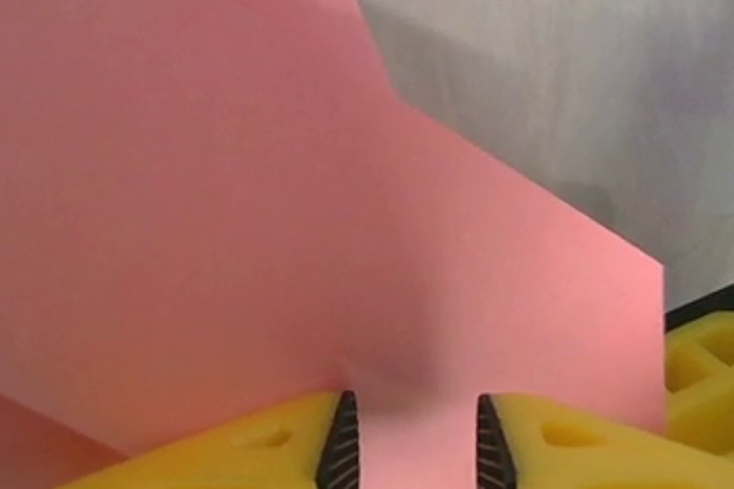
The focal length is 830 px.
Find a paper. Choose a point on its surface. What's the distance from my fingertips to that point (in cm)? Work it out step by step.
Where the fingertips would meet: pixel (416, 436), depth: about 9.3 cm
Paper: pixel (78, 179), depth: about 7.2 cm
Ahead = object depth - fingertip depth = 7.2 - 9.3 = -2.1 cm
Right of the fingertips: about -3.0 cm
Down from the fingertips: about -3.0 cm
Straight-line distance = sqrt(ahead^2 + right^2 + down^2) = sqrt((-2.1)^2 + (-3.0)^2 + (-3.0)^2) = 4.7 cm
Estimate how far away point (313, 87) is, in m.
0.087
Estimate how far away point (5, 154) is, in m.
0.068
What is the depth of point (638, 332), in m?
0.121
